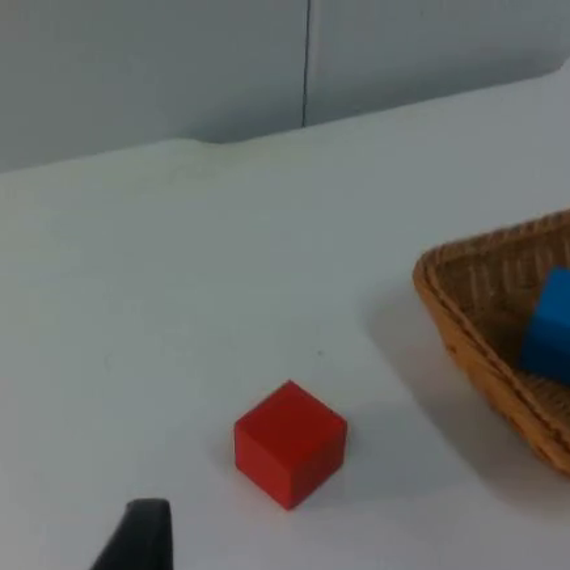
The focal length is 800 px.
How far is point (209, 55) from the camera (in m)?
0.732
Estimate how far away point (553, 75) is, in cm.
81.4
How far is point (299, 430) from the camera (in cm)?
47.1
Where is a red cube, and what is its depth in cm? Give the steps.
Position in the image: (291, 444)
Edges: (255, 482), (323, 403)
Apparent size = √((323 - 255)² + (482 - 403)²) = 104 px
True size ≈ 6.4 cm
Distance = focal length · true size / apparent size = 800 · 6.4 / 104 = 49.2 cm
